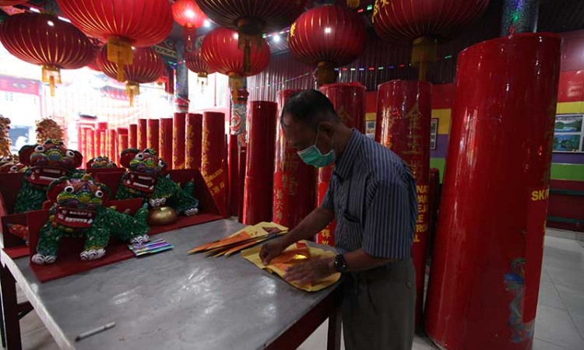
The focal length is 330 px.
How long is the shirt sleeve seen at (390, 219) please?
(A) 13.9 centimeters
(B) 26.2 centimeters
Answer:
B
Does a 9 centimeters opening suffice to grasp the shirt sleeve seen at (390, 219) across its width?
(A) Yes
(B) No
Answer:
B
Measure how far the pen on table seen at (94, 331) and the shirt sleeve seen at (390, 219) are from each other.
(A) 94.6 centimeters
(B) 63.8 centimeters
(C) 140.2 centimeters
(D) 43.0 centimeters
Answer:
A
